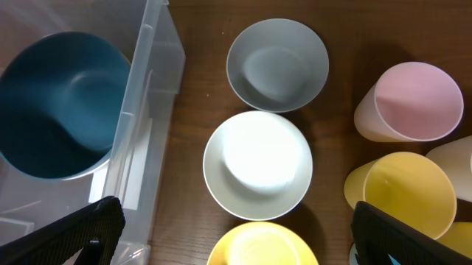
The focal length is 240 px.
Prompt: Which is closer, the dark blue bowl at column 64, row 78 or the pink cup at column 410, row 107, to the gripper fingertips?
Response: the pink cup

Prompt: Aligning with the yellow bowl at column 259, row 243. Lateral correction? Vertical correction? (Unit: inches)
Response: right 1.2 in, then down 6.7 in

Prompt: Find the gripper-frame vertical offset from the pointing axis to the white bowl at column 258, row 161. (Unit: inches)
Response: down 3.5 in

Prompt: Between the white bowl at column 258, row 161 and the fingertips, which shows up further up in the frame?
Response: the white bowl at column 258, row 161

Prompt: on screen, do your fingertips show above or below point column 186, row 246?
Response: above

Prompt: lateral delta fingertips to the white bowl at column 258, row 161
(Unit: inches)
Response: right 1.2 in

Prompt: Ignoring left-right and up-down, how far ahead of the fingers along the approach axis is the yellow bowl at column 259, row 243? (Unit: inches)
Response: 5.2 in

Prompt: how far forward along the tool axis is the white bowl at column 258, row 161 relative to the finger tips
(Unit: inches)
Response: 7.5 in

